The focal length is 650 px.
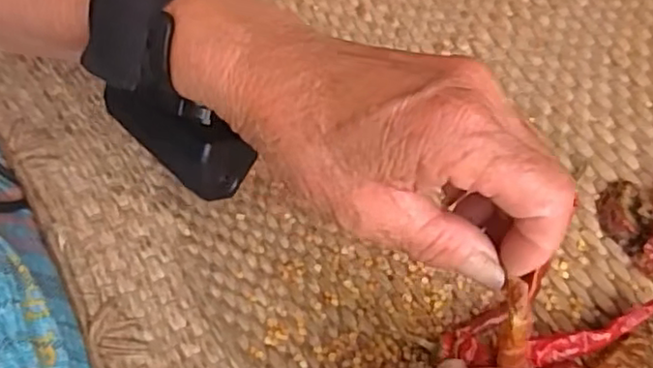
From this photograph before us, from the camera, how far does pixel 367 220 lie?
216mm

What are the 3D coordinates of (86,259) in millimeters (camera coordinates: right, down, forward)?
(-116, 37, 320)

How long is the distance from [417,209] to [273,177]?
0.500ft

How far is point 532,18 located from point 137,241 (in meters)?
0.26

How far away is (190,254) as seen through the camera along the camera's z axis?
33.1cm

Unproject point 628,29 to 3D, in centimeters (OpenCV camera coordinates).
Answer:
(17.8, -9.0, 37.5)

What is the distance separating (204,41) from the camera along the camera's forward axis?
223mm

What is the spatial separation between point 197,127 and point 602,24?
251 mm

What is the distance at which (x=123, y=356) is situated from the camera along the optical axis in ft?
0.98

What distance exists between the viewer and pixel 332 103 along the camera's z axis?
0.21 meters

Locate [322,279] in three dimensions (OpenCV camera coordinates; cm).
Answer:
(-0.2, 4.9, 32.8)

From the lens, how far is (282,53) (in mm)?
218

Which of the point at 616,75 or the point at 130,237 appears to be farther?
the point at 616,75

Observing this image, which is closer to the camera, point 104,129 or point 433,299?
point 433,299

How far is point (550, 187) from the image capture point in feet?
0.64

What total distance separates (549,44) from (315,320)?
210mm

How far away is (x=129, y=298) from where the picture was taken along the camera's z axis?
0.31 metres

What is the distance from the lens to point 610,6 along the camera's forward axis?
0.38 meters

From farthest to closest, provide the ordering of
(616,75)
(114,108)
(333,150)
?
(616,75) → (114,108) → (333,150)

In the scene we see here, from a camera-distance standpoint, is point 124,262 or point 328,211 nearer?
point 328,211

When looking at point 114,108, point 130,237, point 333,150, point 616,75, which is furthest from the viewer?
point 616,75

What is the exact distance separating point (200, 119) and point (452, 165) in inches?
4.56

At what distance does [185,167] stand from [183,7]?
74 mm
